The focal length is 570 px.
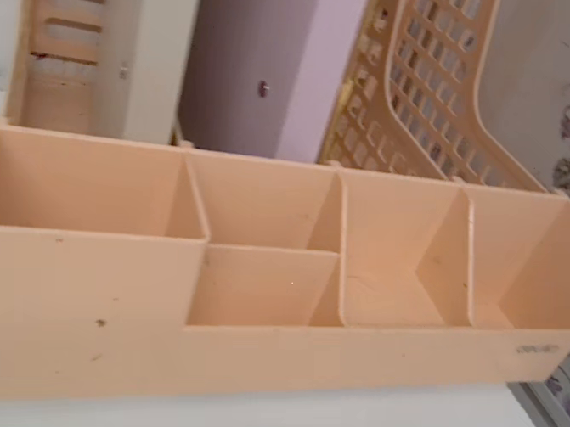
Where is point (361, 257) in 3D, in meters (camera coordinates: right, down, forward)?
(0.044, 0.025, 0.335)

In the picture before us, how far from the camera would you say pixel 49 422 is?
0.24 metres

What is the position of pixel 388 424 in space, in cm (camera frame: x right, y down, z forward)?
(5.4, 10.4, 30.0)

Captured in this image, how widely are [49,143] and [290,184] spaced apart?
11.6cm

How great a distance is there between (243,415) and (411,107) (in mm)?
325

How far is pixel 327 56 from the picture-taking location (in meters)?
0.27

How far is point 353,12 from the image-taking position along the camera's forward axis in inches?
10.19

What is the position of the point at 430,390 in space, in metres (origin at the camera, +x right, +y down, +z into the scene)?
(0.083, 0.095, 0.329)

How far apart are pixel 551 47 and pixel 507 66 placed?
0.142 ft

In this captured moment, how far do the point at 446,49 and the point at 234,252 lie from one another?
0.982 ft

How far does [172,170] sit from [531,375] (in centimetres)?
24.4

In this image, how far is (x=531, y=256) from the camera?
14.88 inches

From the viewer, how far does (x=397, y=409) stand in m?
0.31

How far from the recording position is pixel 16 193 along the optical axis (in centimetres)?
24.4

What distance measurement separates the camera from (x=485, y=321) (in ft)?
1.26

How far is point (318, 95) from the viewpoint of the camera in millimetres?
280

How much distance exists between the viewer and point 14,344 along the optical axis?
0.725 ft

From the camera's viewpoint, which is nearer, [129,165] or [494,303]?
[129,165]

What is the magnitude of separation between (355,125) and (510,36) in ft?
0.56
